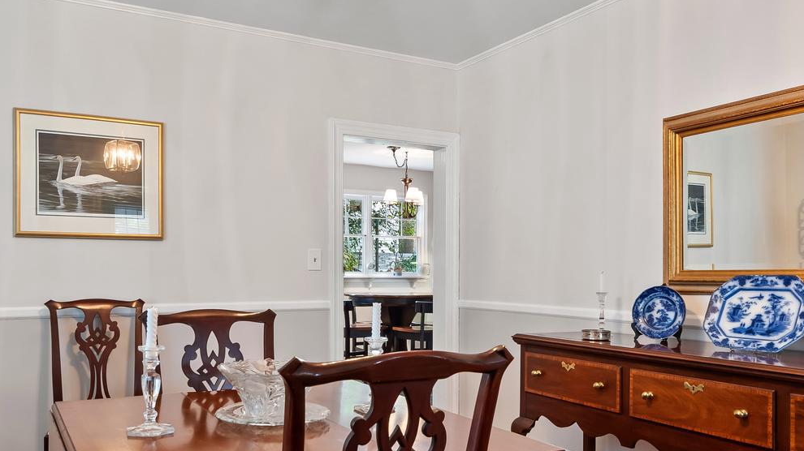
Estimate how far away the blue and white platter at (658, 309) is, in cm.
297.4
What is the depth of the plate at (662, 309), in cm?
297.4
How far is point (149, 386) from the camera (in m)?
1.693
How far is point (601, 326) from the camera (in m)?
3.101
